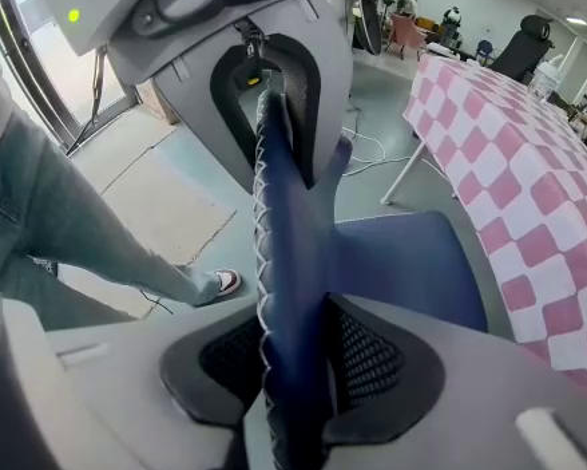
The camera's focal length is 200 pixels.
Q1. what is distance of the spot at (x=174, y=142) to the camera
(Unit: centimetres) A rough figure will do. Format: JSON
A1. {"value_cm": 132}

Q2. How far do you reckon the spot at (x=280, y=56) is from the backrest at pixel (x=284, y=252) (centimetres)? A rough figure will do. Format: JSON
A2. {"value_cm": 10}

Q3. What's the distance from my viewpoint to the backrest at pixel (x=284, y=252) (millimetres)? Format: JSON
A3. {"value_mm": 99}

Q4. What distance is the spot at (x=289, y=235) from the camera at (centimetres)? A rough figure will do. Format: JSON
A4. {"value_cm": 10}

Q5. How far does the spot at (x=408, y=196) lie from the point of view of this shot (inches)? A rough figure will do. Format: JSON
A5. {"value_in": 41}

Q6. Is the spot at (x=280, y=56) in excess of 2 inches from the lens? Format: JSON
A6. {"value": true}

